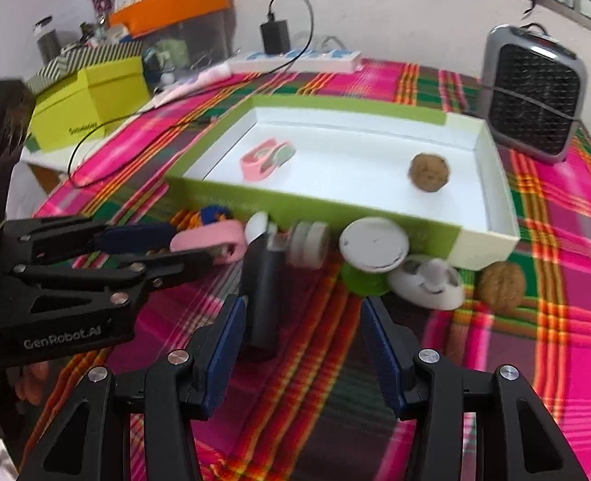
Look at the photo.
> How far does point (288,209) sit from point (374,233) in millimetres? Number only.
54
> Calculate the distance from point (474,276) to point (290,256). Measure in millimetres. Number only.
114
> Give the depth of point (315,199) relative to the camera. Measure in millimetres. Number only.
154
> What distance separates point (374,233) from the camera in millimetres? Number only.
141
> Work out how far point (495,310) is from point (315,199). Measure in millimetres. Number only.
120
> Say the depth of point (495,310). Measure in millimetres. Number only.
125
